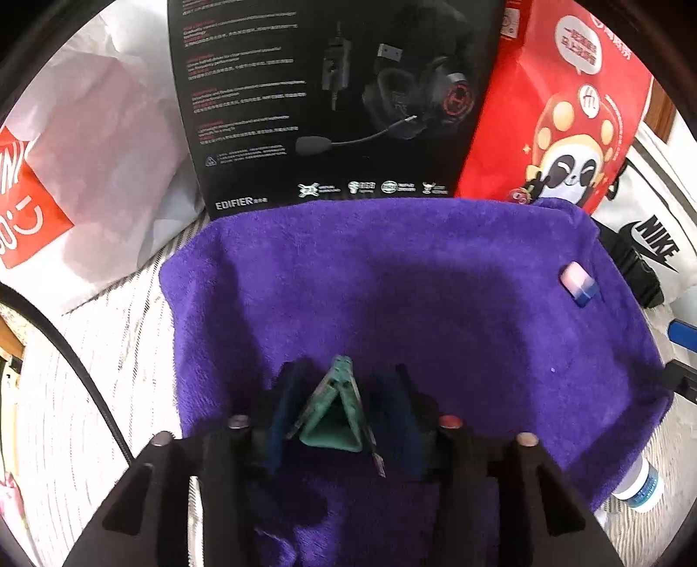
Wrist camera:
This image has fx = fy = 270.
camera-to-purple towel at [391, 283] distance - 15.7 cm.
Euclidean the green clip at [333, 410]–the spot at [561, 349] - 16.1 cm.
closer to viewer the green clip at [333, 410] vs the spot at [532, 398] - The green clip at [333, 410].
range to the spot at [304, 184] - 17.8 cm.
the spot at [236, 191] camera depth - 17.0 cm.
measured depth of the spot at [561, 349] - 14.0 cm.
